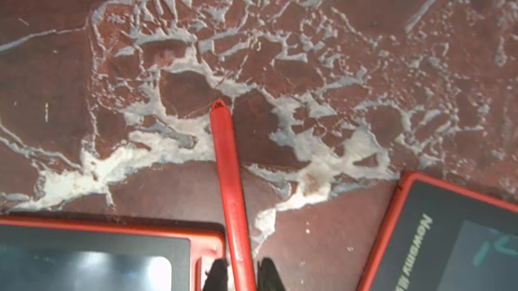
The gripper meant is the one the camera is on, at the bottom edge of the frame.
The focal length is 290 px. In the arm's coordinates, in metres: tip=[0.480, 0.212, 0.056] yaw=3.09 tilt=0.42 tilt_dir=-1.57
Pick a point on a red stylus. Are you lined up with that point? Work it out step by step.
Red stylus: pixel (228, 168)
Where the gripper would land: (244, 227)
Gap right in the image ≈ -0.008 m
Gap up in the image ≈ 0.025 m
Image right, in the arm's axes = (cos(yaw), sin(yaw)) = (cos(3.09), sin(3.09)) = (-0.999, 0.052)
Image up, in the arm's axes = (-sin(yaw), cos(yaw)) = (-0.052, -0.999)
Move = gap right · image right + gap up · image up = -0.008 · (-0.999, 0.052) + 0.025 · (-0.052, -0.999) = (0.007, -0.025) m
Goal = tip + move = (0.480, 0.212) + (0.007, -0.025) = (0.487, 0.187) m
Distance to move = √(0.007² + (-0.025)²) = 0.026 m
Lined up (within 0.02 m)? 0.026 ≥ 0.02, so no
